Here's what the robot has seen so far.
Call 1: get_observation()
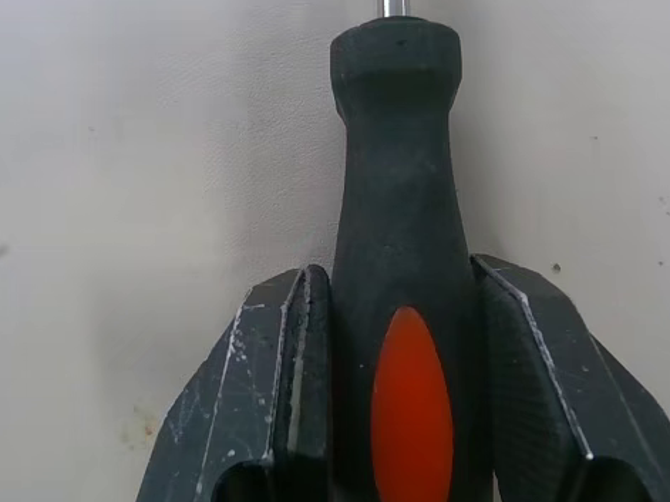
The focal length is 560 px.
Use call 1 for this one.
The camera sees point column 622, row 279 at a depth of 0.10 meters.
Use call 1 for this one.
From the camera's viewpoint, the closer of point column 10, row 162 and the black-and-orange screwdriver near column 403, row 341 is the black-and-orange screwdriver near column 403, row 341.
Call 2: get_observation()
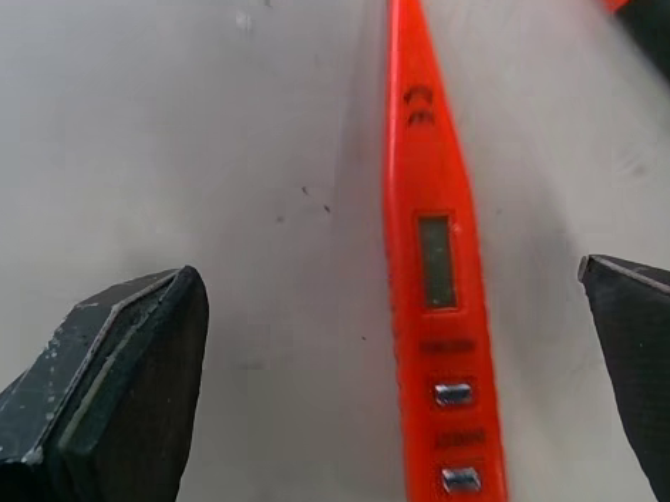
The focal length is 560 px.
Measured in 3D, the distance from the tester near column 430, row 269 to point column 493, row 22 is 0.05 meters.
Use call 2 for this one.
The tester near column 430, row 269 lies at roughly 0.10 meters from the camera.
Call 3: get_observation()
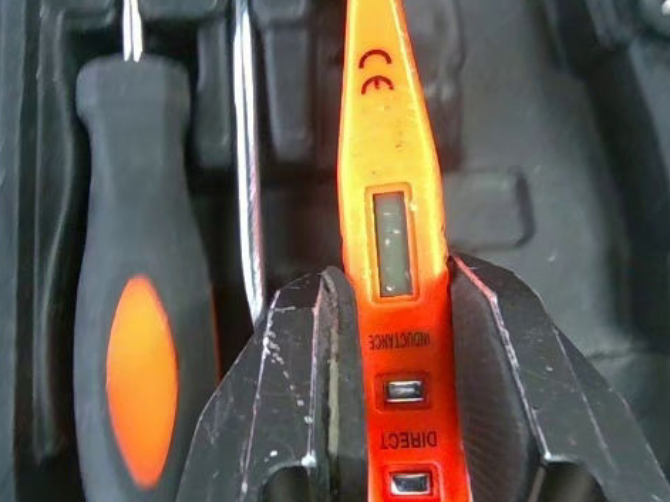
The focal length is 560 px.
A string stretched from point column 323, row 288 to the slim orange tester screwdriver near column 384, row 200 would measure 0.02 meters.
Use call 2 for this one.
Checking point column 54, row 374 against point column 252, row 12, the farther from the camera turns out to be point column 252, row 12.
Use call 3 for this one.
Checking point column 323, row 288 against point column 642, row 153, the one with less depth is point column 323, row 288.
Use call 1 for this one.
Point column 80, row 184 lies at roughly 0.10 meters from the camera.
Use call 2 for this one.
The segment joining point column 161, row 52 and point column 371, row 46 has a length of 0.04 meters.
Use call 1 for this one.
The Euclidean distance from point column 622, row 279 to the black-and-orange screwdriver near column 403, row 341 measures 0.05 meters.
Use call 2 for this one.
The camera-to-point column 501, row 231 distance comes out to 0.11 meters.
